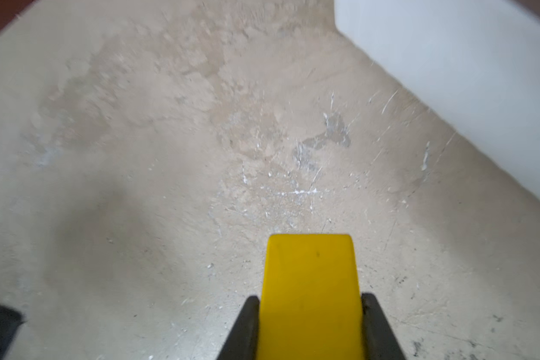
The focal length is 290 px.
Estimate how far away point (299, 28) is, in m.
0.299
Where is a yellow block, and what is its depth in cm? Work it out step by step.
Pixel: (310, 339)
Edges: (259, 318), (361, 318)
Apparent span = 361 - 259 = 102 px
True span ≈ 2.9 cm
Distance from the camera = focal length * true span / apparent span = 290 * 2.9 / 102 = 8.2 cm
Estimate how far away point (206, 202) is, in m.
0.259
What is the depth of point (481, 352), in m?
0.218
